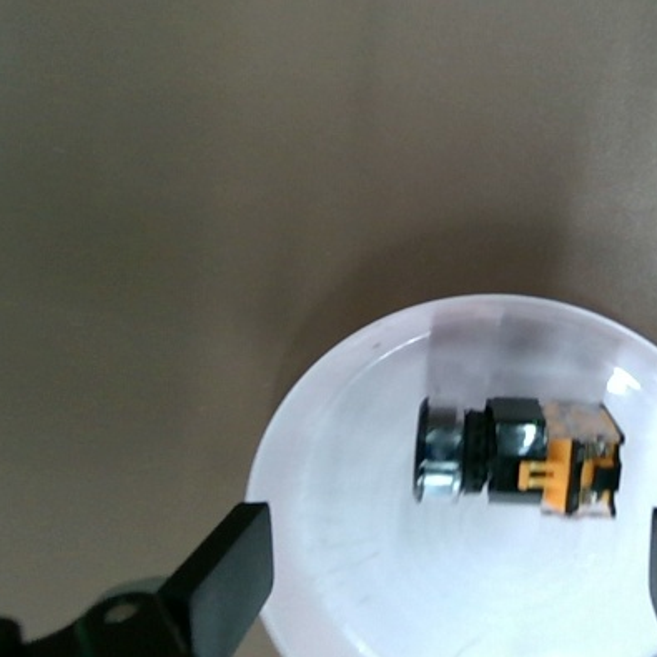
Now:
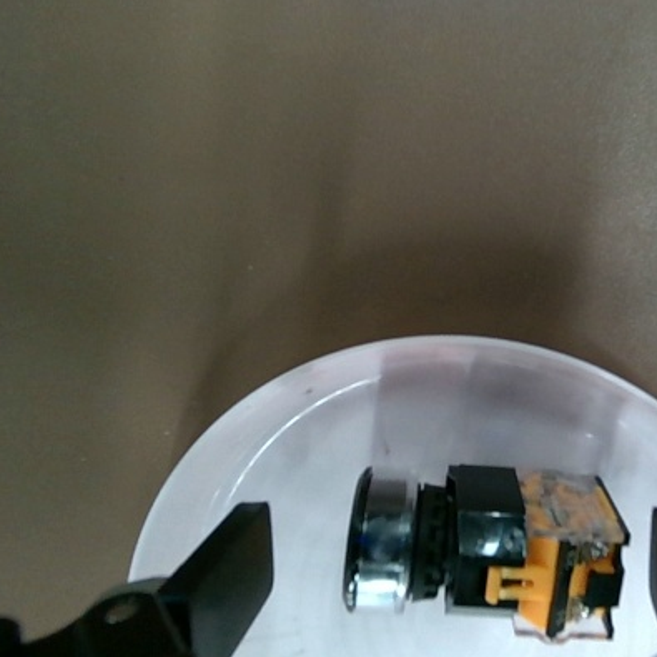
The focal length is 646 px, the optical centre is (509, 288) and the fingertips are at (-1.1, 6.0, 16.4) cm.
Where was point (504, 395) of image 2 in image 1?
[528, 340]
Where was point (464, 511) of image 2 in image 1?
[501, 424]
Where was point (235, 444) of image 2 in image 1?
[321, 391]
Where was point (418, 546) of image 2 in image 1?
[467, 451]
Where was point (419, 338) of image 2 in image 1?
[460, 298]
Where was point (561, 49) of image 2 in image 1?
[559, 74]
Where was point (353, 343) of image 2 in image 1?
[407, 308]
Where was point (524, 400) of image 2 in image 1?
[544, 344]
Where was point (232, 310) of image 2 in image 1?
[304, 286]
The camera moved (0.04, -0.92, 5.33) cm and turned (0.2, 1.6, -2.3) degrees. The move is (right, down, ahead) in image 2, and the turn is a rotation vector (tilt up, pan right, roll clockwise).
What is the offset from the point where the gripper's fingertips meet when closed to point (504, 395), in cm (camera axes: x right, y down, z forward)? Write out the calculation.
In image 1: (528, 340)
Lens distortion: small
Without the rotation = (528, 340) rotated by (-0.2, -1.6, 2.3) degrees = (508, 343)
Parallax in y = 343 - 395 = -52 px
Pixels from centre = 343 - 288 = 55 px
Depth = (focal length * move down - pixels from centre * move ahead) / parallax = (646 * (-0.92) - 55 * 5.33) / (-52) = (-594.32 - 293.15) / (-52) = -887.47 / (-52) = 17.1 cm
Right of the camera = (x - centre x) * depth / focal length = (504 - 509) * 17.1 / 646 = -0.1 cm
Down from the camera = (y - centre y) * depth / focal length = (395 - 288) * 17.1 / 646 = 2.8 cm
From the fingertips = (right, down, depth) - fingertips = (-0.1, 2.8, 17.1) - (-1.1, 6.0, 16.4) = (1.0, -3.2, 0.7) cm
Between the fingers? no
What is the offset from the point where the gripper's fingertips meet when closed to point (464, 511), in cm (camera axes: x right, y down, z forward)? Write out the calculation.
In image 1: (501, 424)
Lens distortion: small
Without the rotation = (501, 424) rotated by (-0.2, -1.6, 2.3) degrees = (477, 426)
Parallax in y = 426 - 511 = -85 px
Pixels from centre = 426 - 288 = 138 px
Depth = (focal length * move down - pixels from centre * move ahead) / parallax = (646 * (-0.92) - 138 * 5.33) / (-85) = (-594.32 - 735.54) / (-85) = -1329.86 / (-85) = 15.6 cm
Right of the camera = (x - centre x) * depth / focal length = (464 - 509) * 15.6 / 646 = -1.1 cm
Down from the camera = (y - centre y) * depth / focal length = (511 - 288) * 15.6 / 646 = 5.4 cm
From the fingertips = (right, down, depth) - fingertips = (-1.1, 5.4, 15.6) - (-1.1, 6.0, 16.4) = (0.0, -0.6, -0.8) cm
Between the fingers? yes
